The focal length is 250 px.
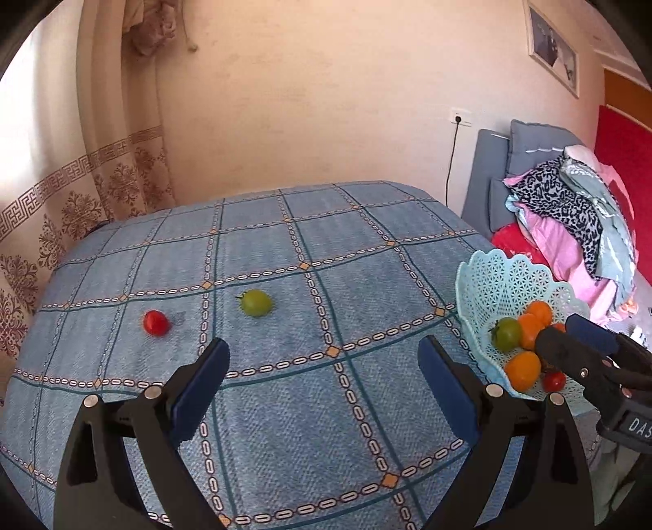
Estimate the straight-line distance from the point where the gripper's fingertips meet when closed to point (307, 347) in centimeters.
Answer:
10.4

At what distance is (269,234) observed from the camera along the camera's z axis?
37.1 centimetres

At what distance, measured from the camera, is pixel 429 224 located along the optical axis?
15.49 inches

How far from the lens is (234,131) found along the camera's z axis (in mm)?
923

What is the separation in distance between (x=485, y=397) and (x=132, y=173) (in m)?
0.885

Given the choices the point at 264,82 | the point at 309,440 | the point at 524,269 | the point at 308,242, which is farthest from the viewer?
the point at 264,82

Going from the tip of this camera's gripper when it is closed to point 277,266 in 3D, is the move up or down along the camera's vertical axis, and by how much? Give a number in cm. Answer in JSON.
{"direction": "up", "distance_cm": 3.8}

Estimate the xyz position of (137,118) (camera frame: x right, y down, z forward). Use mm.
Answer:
(-756, -616, 664)

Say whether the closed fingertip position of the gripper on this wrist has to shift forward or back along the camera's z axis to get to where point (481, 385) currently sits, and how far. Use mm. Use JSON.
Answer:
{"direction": "back", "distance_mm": 61}

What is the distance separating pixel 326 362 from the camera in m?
0.213

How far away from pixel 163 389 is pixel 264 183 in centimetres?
115.6

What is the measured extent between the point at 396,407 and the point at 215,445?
0.487 ft

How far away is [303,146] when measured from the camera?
1.046 meters

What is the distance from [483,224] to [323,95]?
1.182 m

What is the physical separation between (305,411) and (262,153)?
1085mm

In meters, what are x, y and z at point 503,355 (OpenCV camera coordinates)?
(0.179, 0.085, 0.191)

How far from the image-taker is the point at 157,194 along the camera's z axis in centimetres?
91.2

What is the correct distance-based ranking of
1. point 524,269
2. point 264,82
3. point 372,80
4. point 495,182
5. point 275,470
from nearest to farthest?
point 275,470
point 524,269
point 264,82
point 372,80
point 495,182

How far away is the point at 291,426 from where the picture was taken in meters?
0.166

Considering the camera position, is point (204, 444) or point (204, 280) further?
point (204, 280)

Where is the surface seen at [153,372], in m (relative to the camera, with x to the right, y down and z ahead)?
(-0.164, 0.099, 0.186)

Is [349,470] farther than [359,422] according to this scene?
No

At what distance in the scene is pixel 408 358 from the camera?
212mm

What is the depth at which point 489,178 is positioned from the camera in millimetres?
1200

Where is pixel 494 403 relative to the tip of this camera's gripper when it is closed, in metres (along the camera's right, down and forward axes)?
(0.056, 0.009, -0.072)

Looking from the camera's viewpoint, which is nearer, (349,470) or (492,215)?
(349,470)

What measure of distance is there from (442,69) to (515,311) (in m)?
1.339
